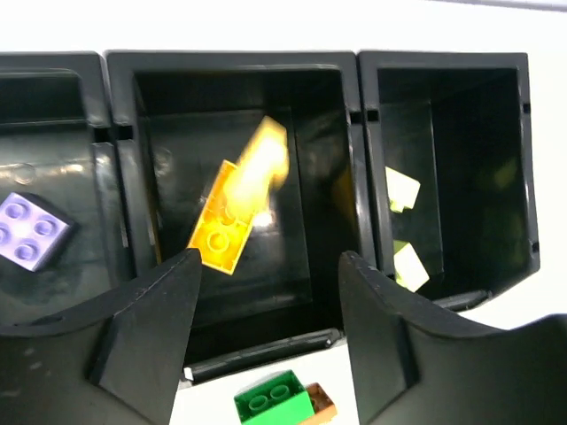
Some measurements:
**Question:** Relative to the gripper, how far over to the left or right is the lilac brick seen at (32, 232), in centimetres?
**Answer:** Left 12.9 cm

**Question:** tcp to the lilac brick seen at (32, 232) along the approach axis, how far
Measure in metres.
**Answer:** 0.029 m

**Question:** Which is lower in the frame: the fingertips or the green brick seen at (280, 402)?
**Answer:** The green brick seen at (280, 402)

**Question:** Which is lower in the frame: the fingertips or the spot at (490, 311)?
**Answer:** The spot at (490, 311)

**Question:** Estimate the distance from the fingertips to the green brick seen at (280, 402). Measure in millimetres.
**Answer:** 130 mm

